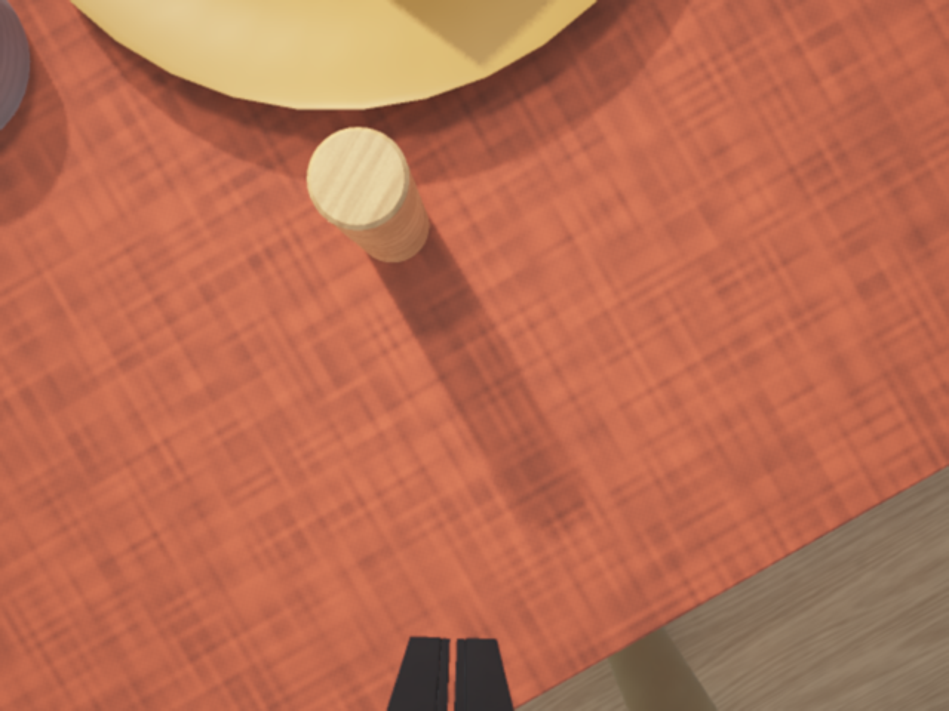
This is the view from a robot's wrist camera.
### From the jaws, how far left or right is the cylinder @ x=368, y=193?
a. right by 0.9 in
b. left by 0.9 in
b

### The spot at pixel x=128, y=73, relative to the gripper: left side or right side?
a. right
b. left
b

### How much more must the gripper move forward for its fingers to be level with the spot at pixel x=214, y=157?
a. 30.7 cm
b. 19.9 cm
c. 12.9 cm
c

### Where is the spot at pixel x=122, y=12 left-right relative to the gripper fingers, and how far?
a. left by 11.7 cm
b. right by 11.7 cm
a

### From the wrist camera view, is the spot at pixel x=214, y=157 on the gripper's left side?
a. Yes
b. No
a

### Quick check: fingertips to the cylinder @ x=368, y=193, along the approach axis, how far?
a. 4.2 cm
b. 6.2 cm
b

